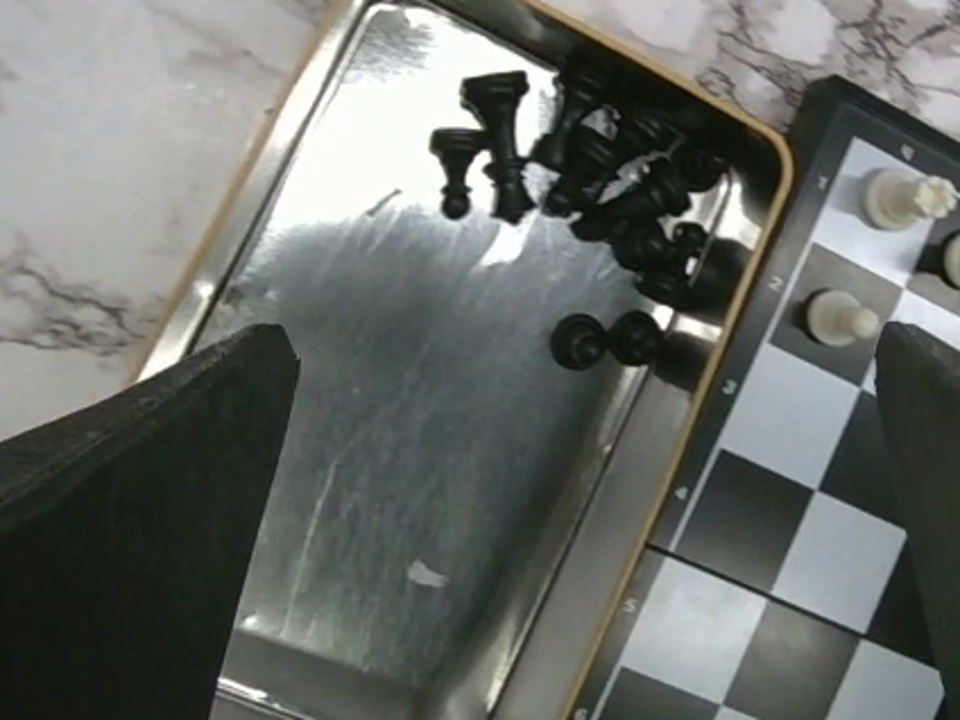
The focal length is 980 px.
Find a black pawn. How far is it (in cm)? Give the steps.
Position in the image: (456, 143)
Opposite edges: (457, 130), (457, 218)
Size in the image = 218 - 130 = 88 px
Actual size ~ 2.4 cm
Distance = focal length * actual size / size in the image = 980 * 2.4 / 88 = 26.7 cm
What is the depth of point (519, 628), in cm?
27.2
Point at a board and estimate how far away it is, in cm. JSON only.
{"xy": [764, 657], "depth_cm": 27.2}
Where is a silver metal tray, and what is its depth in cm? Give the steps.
Position in the image: (476, 460)
Opposite edges: (196, 262), (666, 481)
Size in the image = sqrt((666 - 196)**2 + (481 - 262)**2) = 519 px
Actual size ~ 13.2 cm
Distance = focal length * actual size / size in the image = 980 * 13.2 / 519 = 24.9 cm
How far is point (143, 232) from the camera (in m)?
0.254
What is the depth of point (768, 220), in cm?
24.1
